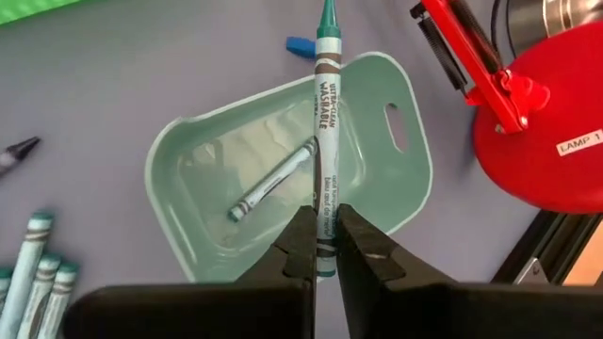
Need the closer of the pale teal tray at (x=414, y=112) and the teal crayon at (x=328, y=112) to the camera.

The teal crayon is closest.

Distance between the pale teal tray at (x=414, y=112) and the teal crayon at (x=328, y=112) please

Just about 11 cm.

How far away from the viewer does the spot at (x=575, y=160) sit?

Close to 21 cm.

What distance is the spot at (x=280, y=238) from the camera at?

8 cm.

